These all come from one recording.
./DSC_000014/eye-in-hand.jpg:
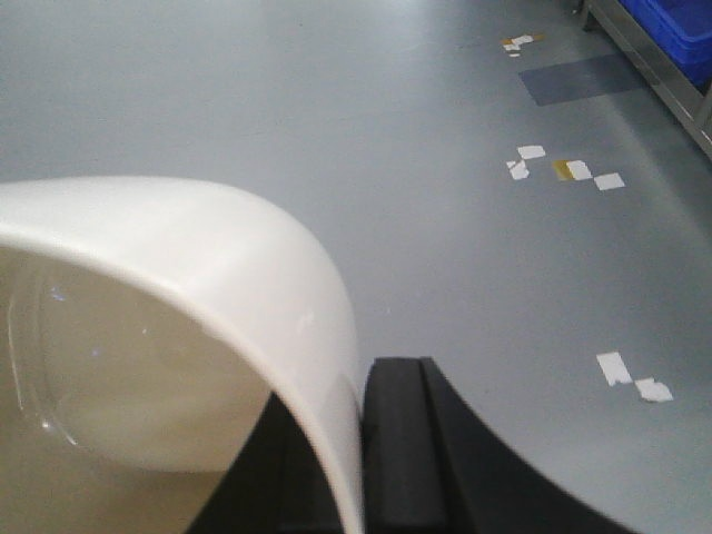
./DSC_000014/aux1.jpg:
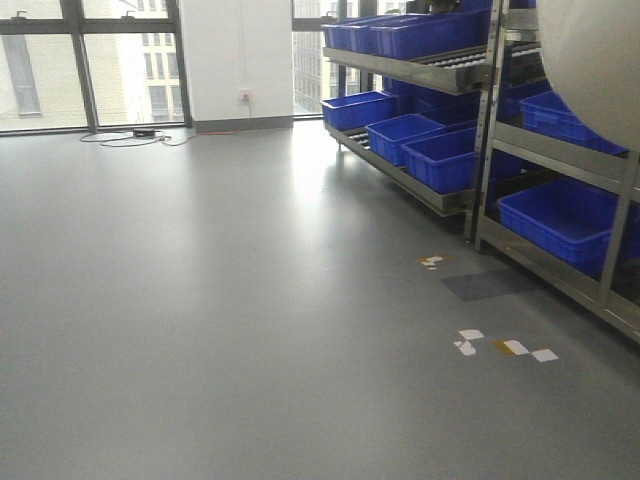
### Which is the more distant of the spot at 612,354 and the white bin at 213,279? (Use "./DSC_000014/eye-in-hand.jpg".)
the spot at 612,354

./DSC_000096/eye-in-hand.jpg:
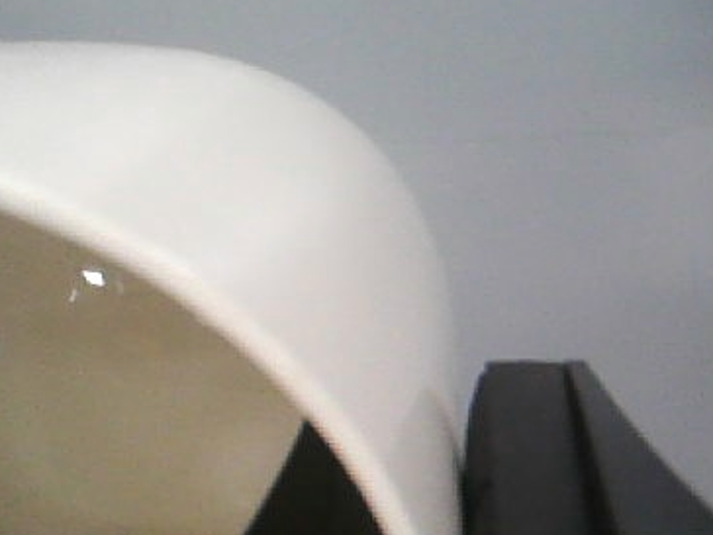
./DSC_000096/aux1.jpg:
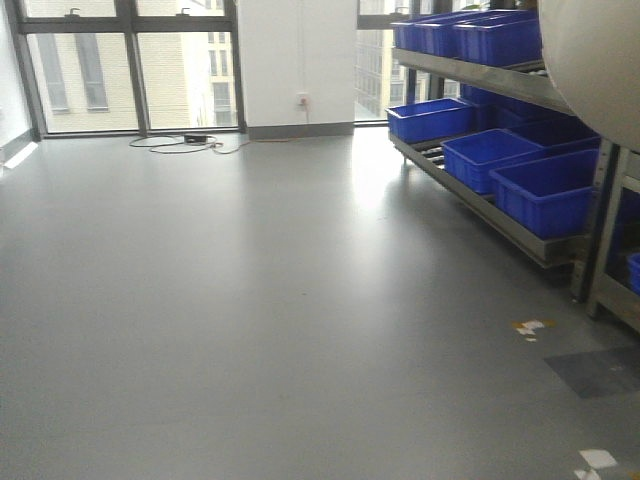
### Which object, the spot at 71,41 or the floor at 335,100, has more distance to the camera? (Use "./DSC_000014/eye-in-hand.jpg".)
the spot at 71,41

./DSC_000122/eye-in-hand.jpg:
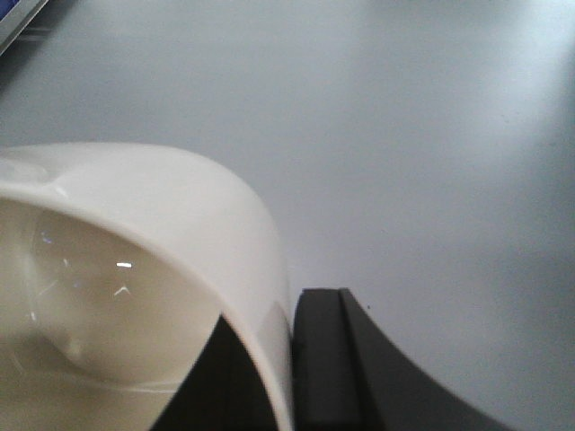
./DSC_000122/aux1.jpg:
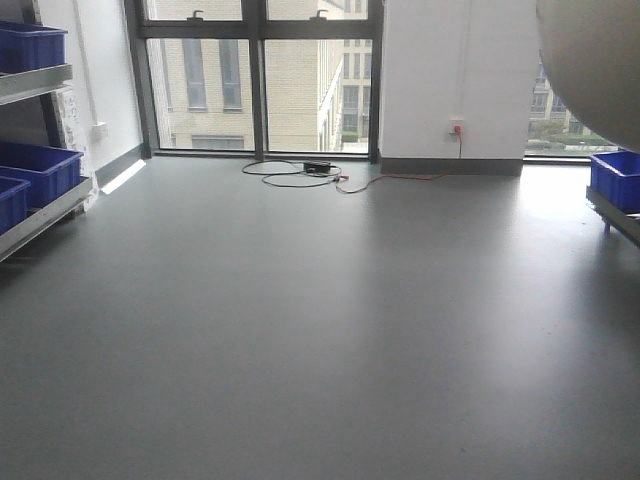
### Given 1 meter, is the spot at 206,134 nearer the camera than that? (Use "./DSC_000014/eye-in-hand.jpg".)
no

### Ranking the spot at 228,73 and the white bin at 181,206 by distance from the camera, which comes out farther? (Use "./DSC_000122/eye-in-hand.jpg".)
the spot at 228,73

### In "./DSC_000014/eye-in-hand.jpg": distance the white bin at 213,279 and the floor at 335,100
about 1.68 meters

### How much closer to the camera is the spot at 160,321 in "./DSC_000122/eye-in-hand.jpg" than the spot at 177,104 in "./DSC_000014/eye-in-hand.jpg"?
1.63 meters

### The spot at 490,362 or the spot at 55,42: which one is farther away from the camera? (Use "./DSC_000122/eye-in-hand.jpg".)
the spot at 55,42

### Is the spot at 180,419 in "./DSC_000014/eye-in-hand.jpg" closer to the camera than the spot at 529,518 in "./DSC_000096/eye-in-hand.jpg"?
no

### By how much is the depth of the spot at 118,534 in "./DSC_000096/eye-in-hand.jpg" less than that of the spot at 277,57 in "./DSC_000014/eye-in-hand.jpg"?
1.69 meters

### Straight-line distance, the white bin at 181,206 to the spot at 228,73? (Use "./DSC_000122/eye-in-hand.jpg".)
about 1.76 meters

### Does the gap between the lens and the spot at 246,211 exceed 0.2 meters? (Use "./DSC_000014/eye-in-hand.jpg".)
no

